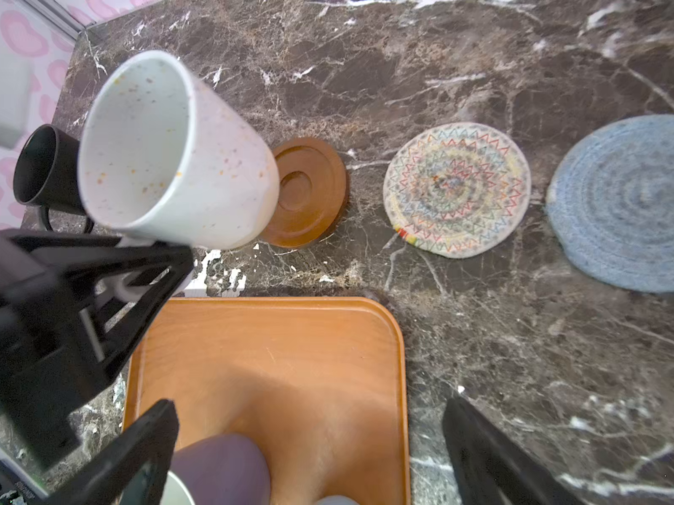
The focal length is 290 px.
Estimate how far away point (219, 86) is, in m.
0.375
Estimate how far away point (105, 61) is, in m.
0.515
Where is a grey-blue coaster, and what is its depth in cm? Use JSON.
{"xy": [632, 188], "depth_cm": 18.3}
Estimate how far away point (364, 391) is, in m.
0.231
